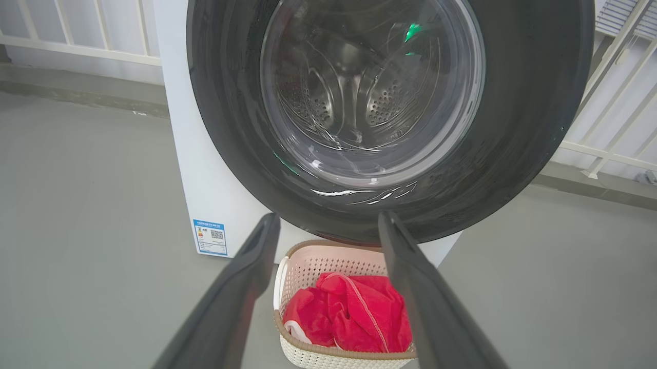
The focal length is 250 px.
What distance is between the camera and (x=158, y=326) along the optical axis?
47.4 cm

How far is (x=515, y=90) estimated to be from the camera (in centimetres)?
34.7

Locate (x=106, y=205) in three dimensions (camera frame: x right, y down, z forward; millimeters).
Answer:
(-625, 27, 665)

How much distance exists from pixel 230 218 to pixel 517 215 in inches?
50.00

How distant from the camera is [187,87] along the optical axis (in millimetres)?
386

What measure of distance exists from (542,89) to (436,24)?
175 millimetres

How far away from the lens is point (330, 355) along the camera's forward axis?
1.358 ft

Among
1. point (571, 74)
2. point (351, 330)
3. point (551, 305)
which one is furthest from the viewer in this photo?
point (551, 305)

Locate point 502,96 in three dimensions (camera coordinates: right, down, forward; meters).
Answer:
(0.257, -0.149, 0.360)

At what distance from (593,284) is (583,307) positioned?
0.639ft

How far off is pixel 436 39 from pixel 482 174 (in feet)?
0.74

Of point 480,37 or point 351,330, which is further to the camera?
point 351,330

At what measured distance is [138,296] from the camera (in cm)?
50.8

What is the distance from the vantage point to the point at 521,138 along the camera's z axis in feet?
1.21

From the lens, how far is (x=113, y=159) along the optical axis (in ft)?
2.67

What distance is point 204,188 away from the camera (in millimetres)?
509

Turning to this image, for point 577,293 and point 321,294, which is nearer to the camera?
point 321,294
